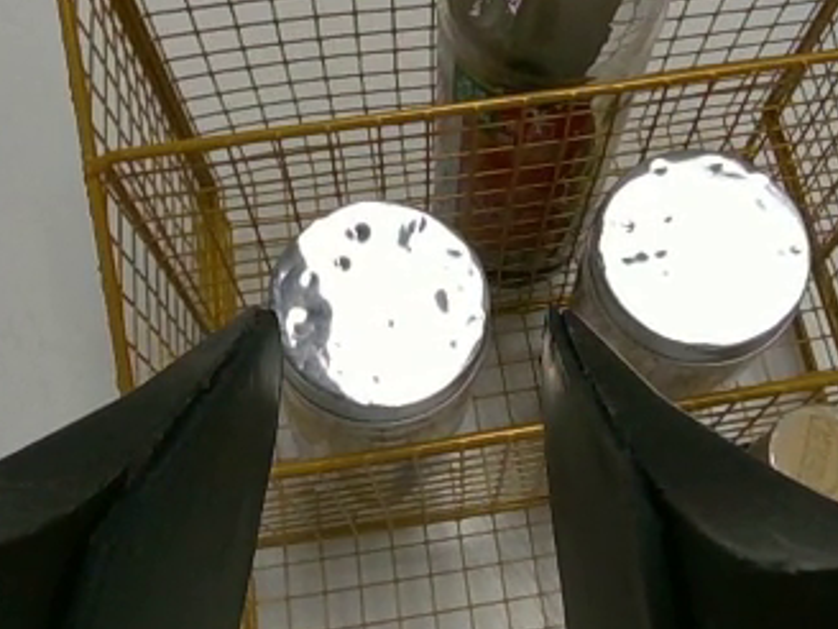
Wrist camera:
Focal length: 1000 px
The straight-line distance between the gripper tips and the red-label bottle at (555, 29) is 13.4 cm.
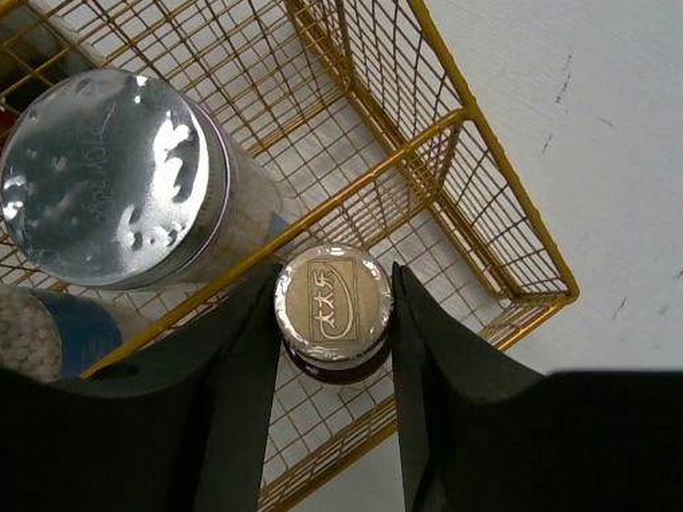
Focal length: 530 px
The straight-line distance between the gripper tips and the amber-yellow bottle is 2.9 cm.
